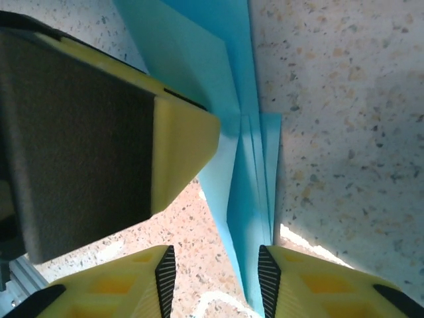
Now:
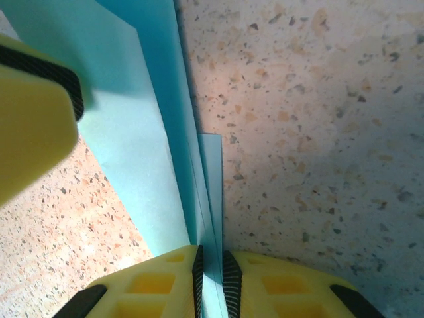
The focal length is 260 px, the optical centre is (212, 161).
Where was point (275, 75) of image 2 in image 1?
[332, 20]
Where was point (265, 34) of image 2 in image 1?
out of view
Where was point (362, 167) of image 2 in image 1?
[403, 87]
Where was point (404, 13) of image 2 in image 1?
out of view
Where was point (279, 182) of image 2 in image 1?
[330, 108]
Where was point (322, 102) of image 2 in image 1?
[371, 37]
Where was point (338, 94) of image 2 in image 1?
[385, 29]
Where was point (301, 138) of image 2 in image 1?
[351, 69]
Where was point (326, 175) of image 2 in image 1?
[372, 98]
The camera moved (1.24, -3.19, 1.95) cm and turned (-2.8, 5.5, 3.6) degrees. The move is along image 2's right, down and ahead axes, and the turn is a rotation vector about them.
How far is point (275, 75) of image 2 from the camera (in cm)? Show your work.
In image 1: (332, 20)
Lens distortion: small
With the camera's turn undone = (332, 20) rotated by (2.8, -5.5, -3.6) degrees = (297, 2)
Disparity in y = 2 - 75 = -73 px
Pixels from centre = 2 - 161 = -159 px
Depth = (focal length * move down - pixels from centre * move ahead) / disparity = (260 * (-3.19) - (-159) * 1.95) / (-73) = (-829.4 - (-310.05)) / (-73) = -519.35 / (-73) = 7.1 cm
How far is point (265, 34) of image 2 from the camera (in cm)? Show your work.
In image 1: out of view, so can't triangulate
Depth by eye ~ 6.7 cm
